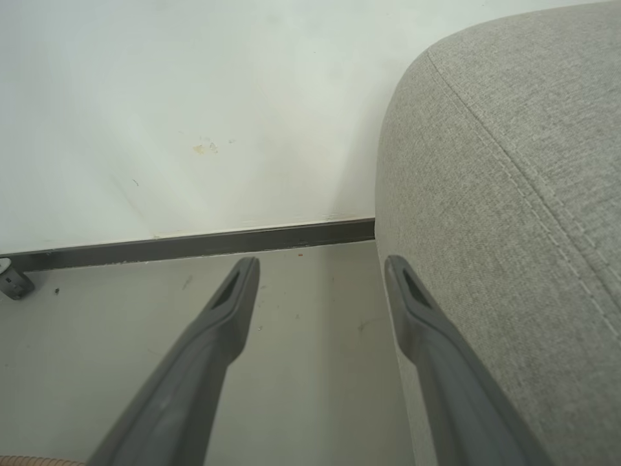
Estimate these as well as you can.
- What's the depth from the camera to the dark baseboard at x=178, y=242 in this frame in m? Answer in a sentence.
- Along the camera's viewing axis, the dark baseboard at x=178, y=242 is 0.578 metres out.
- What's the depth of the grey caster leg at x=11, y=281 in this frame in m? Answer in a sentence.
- Along the camera's viewing axis, the grey caster leg at x=11, y=281 is 0.578 metres out.
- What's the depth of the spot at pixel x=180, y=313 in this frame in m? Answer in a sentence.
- Along the camera's viewing axis, the spot at pixel x=180, y=313 is 0.514 metres out.
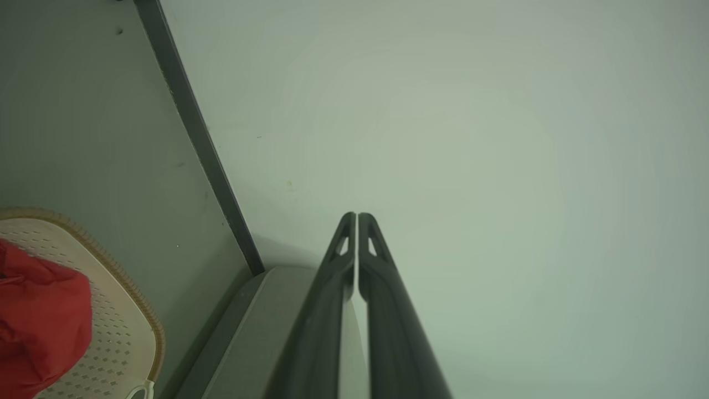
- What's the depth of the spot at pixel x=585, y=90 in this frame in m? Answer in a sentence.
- Along the camera's viewing axis, the spot at pixel x=585, y=90 is 0.331 metres out.
